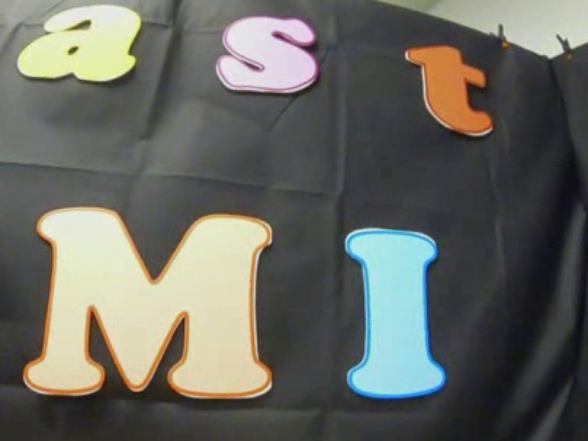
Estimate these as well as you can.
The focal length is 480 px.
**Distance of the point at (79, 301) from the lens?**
Estimated at 620 millimeters.

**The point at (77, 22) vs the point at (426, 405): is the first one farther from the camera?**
Yes.

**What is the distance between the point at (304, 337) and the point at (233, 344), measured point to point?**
They're about 112 millimeters apart.

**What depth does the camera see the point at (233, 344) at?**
Close to 661 millimeters.

